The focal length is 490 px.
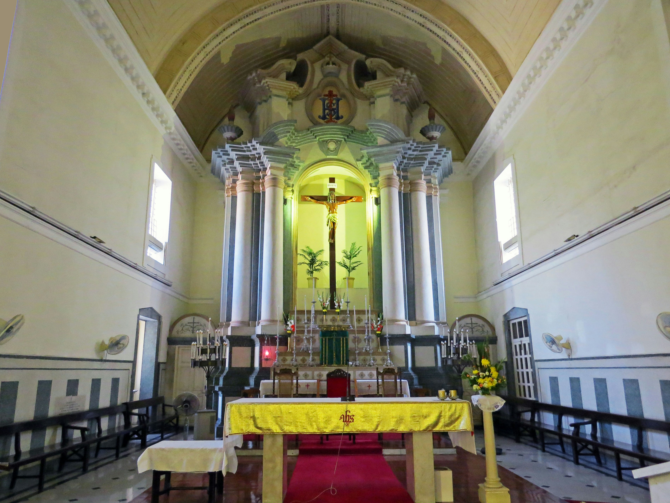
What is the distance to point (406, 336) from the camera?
41.2 ft

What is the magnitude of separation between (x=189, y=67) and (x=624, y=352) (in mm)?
11313

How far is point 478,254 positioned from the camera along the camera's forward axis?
14998mm

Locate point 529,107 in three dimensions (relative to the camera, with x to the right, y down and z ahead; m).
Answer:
(4.34, -3.22, 11.00)

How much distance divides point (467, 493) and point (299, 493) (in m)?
2.06

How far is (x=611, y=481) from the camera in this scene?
672 cm

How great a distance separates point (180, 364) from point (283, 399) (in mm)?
7914

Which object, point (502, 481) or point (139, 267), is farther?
point (139, 267)

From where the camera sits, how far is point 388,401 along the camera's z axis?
599cm

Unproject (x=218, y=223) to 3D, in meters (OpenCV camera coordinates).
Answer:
(-3.61, -0.87, 15.40)

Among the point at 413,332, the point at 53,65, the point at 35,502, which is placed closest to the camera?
the point at 35,502

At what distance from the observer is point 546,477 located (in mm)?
6969

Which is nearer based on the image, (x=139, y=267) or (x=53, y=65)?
(x=53, y=65)

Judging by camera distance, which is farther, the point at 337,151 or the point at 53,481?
the point at 337,151

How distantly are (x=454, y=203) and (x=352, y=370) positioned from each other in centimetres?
699

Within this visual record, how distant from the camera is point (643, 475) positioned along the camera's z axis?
350 cm

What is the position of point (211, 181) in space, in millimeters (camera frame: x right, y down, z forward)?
(-3921, -2215, 15695)

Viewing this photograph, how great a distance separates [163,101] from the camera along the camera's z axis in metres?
11.8

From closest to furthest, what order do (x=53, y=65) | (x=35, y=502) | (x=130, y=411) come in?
(x=35, y=502)
(x=53, y=65)
(x=130, y=411)

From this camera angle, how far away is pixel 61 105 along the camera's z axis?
8.06 meters

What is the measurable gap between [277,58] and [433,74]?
4.94 meters

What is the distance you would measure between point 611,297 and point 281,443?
566cm

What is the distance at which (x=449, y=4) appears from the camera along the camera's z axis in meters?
12.8
